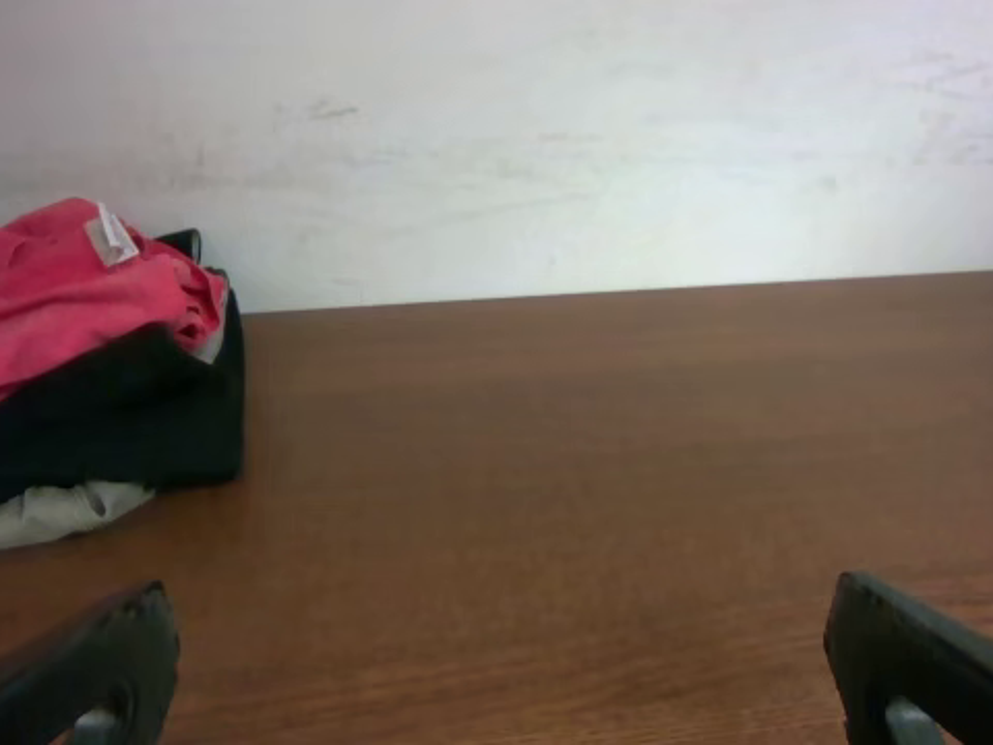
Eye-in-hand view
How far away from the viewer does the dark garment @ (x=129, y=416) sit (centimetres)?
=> About 38 centimetres.
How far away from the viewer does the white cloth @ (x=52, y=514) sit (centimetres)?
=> About 34 centimetres.
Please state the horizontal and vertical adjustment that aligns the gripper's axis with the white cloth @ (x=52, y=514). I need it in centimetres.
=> The gripper should go 23 centimetres left and 14 centimetres down.
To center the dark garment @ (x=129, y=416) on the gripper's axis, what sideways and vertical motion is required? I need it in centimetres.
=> Shift 21 centimetres left and 12 centimetres down.
